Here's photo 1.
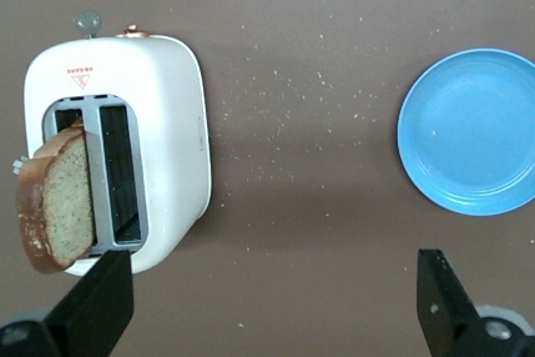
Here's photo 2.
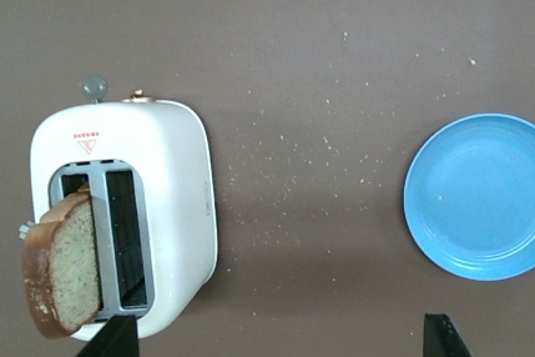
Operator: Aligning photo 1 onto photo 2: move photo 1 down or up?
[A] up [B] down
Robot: [B]
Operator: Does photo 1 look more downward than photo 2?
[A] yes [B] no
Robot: [A]
